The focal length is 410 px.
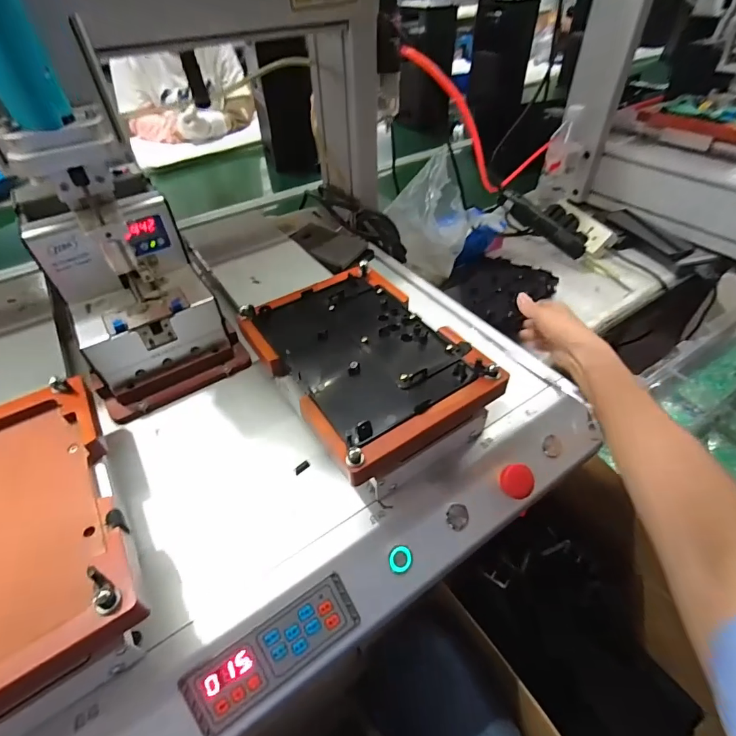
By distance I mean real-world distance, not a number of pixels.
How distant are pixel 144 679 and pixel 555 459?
36.6cm

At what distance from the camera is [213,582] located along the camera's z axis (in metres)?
0.305

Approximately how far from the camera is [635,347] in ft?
3.021

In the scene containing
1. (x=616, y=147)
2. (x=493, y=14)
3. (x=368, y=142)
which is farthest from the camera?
(x=493, y=14)

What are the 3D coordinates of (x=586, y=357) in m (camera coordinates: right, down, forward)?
(0.238, -0.011, 0.449)

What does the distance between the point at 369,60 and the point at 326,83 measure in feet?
0.257

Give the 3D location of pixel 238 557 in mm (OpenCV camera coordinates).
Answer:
(-99, 144, 315)

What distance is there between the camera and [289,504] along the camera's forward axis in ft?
1.110

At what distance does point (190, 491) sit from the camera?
1.153 ft

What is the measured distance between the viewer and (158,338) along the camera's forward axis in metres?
0.400

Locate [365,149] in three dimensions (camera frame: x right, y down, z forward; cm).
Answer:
(-0.3, -29.6, 56.0)

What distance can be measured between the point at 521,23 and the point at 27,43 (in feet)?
5.450

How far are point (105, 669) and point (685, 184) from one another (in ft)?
3.601

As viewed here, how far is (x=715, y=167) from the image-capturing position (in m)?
0.779

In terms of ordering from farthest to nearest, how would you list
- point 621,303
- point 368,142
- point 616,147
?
point 616,147
point 621,303
point 368,142

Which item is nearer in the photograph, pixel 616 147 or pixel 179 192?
pixel 616 147

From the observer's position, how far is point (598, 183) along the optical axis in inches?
36.11

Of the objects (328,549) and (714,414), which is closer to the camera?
(328,549)

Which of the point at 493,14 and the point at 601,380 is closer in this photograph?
the point at 601,380

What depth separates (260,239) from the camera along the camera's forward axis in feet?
2.041

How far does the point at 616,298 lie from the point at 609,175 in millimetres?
343

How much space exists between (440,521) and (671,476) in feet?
0.625

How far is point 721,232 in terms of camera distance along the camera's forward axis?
2.548 ft
